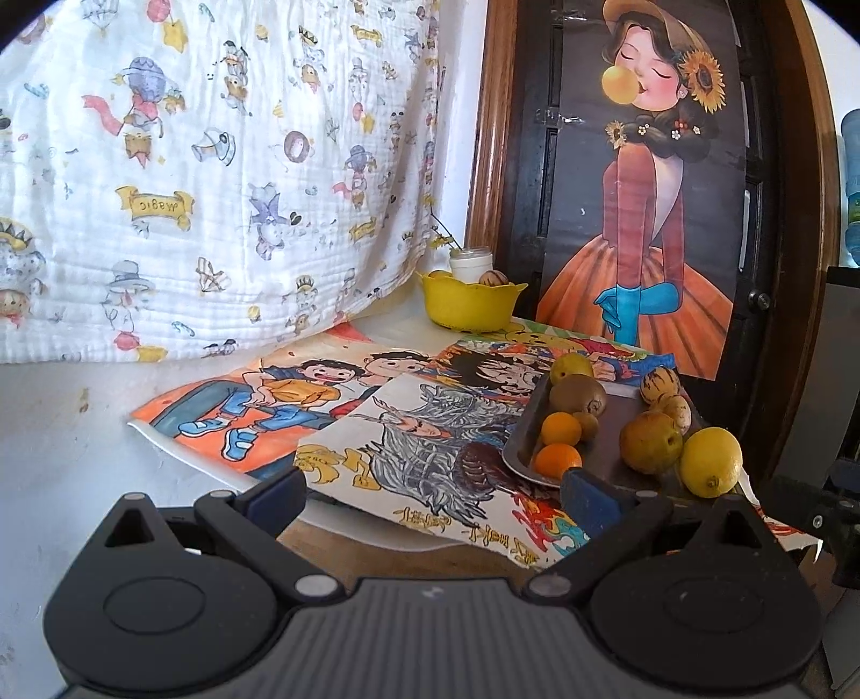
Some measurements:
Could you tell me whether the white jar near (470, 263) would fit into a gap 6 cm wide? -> no
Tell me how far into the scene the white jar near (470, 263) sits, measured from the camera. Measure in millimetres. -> roughly 699 mm
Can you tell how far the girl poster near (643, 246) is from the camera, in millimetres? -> roughly 943 mm
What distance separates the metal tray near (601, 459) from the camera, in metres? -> roughly 0.306 m
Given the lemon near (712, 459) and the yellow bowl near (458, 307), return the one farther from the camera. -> the yellow bowl
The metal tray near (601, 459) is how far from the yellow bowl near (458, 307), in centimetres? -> roughly 45.0 cm
